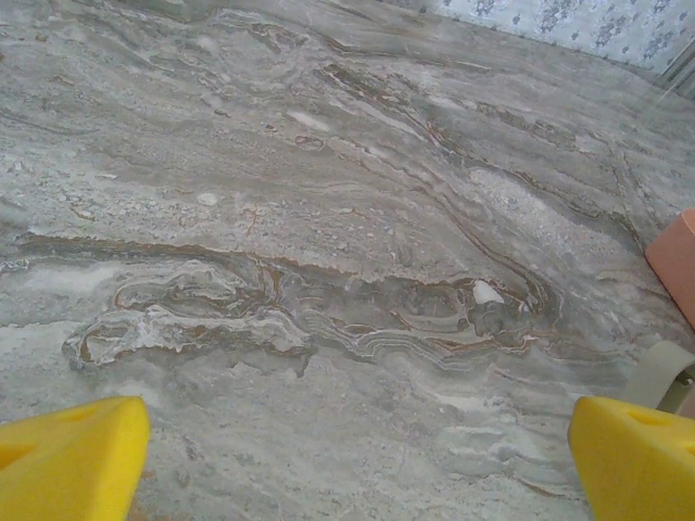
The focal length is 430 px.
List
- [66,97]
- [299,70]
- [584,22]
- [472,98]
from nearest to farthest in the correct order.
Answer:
[66,97]
[299,70]
[472,98]
[584,22]

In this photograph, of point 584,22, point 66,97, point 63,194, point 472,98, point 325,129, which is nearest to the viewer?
point 63,194

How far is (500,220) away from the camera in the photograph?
0.322 m

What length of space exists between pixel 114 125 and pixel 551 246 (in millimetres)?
312

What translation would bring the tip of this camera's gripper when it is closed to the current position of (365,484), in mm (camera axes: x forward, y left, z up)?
(88, -4, -60)

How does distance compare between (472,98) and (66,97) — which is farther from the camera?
(472,98)

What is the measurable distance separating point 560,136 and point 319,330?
367 mm

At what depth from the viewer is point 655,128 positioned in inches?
21.69

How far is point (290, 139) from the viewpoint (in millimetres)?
301

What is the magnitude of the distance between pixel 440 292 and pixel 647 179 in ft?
1.116

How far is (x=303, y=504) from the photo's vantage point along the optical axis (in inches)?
6.64

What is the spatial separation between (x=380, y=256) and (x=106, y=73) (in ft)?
0.723

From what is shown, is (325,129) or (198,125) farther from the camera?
(325,129)

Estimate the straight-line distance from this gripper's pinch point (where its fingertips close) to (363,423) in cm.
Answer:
11.1

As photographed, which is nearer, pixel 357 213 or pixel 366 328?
pixel 366 328

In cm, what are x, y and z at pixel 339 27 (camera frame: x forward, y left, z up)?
(43.2, 1.4, 23.9)

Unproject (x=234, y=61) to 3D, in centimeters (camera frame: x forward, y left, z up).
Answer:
(33.8, 9.5, 16.0)

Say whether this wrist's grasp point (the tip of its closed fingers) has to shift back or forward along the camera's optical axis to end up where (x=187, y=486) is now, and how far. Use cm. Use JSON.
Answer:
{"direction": "forward", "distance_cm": 6.7}

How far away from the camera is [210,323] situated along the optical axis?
0.201 meters

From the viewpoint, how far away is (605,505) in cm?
8.1

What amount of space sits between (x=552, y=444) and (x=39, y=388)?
0.238 meters

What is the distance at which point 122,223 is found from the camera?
0.717 feet

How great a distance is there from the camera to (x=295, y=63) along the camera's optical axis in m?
0.365

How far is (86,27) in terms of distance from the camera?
30.4cm

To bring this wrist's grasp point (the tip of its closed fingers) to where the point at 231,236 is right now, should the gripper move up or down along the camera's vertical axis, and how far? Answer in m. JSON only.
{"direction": "up", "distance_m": 0.049}

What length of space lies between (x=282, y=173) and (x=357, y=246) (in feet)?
0.234

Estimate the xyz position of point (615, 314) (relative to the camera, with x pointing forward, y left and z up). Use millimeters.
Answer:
(300, -186, -38)
